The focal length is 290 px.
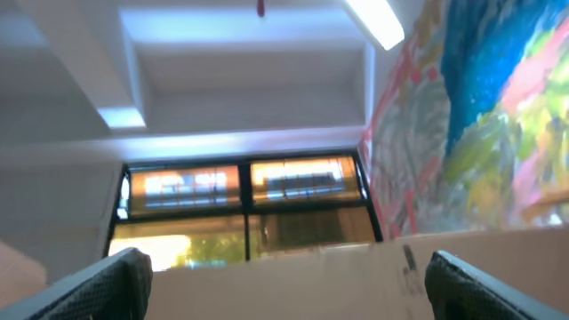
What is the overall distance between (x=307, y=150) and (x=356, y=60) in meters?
1.013

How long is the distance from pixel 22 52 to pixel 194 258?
219.2 centimetres

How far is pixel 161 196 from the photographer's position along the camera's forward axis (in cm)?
282.5

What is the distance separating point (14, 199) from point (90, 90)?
52.55 inches

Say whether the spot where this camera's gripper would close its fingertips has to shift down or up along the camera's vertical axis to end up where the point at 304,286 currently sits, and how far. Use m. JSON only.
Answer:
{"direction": "down", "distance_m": 0.301}

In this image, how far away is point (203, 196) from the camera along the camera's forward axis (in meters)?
2.858

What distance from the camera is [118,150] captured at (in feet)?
8.832

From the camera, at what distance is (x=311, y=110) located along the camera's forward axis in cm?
282.8

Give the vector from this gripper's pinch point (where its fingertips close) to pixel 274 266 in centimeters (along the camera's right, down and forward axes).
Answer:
(-3.0, 25.5, 69.5)

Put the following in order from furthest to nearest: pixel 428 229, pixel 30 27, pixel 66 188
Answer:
pixel 66 188 > pixel 30 27 > pixel 428 229

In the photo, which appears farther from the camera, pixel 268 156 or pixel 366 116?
pixel 268 156

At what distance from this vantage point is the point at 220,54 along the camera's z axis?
8.229 feet

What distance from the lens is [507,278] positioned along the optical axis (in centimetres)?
77.4

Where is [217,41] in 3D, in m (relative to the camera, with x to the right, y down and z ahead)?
(-0.567, -0.994, 2.396)

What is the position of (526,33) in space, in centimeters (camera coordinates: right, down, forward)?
(95.6, -50.5, 113.3)

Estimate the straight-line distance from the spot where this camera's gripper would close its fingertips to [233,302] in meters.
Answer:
0.738

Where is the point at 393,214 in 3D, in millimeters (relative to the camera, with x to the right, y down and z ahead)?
(894, 448, 2391)

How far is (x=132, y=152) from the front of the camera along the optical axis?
2.732m

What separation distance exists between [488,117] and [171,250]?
257.8 centimetres

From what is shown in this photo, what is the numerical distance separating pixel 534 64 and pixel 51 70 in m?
3.299

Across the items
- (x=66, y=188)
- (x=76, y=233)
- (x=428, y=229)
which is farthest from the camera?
(x=66, y=188)

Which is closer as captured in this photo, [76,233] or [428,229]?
[428,229]

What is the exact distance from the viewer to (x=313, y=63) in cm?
271.7

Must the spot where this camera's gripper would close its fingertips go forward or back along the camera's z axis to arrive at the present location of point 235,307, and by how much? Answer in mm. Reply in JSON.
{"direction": "forward", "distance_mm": 641}

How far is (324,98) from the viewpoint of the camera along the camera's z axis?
2.906 metres

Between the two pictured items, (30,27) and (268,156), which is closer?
(30,27)

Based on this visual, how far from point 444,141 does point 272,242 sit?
1.714 meters
